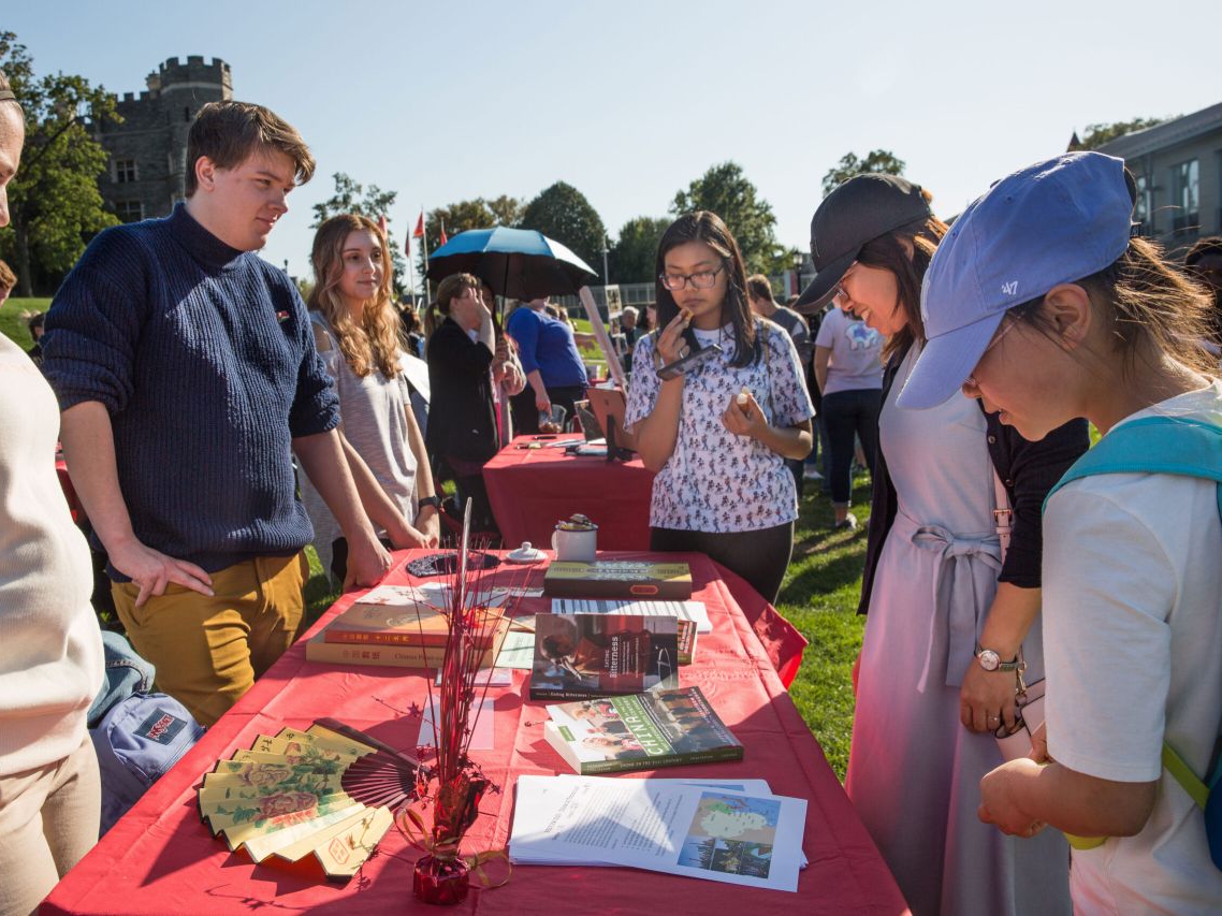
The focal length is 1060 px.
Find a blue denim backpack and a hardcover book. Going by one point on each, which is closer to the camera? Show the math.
Blue denim backpack: pixel (135, 730), depth: about 127.7 cm
Hardcover book: pixel (393, 651), depth: about 143.9 cm
Compare the depths: 127.7 < 143.9
Answer: blue denim backpack
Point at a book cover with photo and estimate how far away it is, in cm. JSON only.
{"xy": [639, 732], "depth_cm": 121.2}
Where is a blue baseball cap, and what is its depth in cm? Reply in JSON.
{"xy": [1016, 259], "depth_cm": 88.4}
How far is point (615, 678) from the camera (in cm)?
134.3
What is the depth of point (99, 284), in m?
1.42
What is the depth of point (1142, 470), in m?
0.81
